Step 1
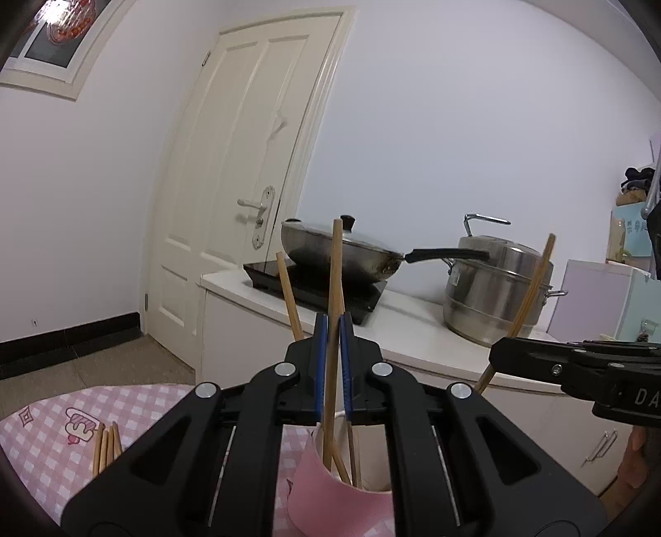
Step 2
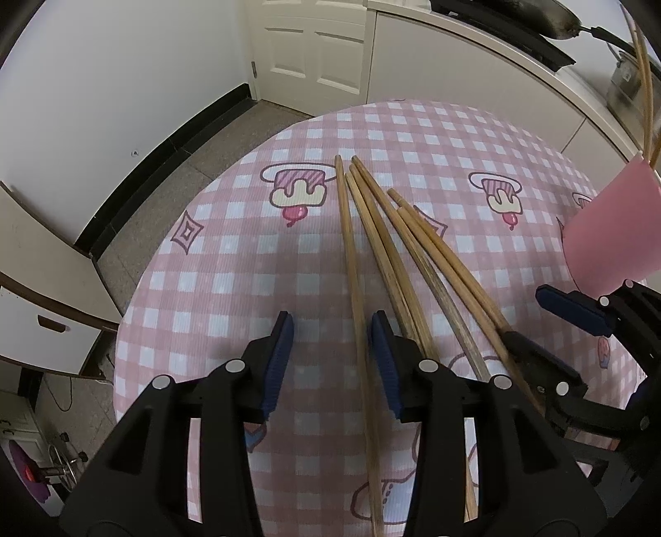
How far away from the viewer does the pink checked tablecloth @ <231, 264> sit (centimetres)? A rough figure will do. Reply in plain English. The camera is 14 centimetres from the pink checked tablecloth @ <231, 264>.
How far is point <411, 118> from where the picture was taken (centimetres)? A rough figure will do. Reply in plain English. Around 20 centimetres.
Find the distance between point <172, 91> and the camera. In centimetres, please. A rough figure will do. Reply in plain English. I'd say 90 centimetres.
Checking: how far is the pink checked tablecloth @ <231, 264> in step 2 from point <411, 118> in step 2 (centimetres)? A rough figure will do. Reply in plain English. Estimated: 19 centimetres.
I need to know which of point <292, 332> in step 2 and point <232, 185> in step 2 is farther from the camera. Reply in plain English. Looks like point <232, 185> in step 2.
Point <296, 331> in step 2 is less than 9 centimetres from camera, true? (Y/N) N
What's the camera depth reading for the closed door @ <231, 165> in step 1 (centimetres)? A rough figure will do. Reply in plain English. Its depth is about 103 centimetres.
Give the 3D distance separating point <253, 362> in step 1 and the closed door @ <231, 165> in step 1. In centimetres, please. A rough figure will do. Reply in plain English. Estimated: 89 centimetres.
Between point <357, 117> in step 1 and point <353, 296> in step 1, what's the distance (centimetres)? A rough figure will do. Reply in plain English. Close to 71 centimetres.
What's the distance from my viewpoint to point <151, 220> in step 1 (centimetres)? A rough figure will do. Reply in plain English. That's 122 centimetres.
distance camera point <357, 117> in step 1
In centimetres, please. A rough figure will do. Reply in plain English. Around 87 centimetres.
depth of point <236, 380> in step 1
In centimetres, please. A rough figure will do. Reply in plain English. Around 47 centimetres.
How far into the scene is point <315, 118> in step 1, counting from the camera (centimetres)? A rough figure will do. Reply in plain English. It's 91 centimetres away.
